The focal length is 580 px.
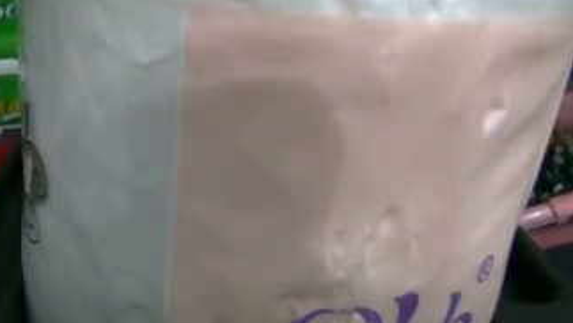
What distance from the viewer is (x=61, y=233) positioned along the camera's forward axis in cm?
7.3

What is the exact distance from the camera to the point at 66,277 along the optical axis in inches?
2.98

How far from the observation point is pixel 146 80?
0.06 m

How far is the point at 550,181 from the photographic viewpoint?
3.511 ft

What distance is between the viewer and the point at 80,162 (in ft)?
0.22

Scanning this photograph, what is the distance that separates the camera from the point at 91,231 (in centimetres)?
7.1

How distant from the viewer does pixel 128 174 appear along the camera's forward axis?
0.07 m
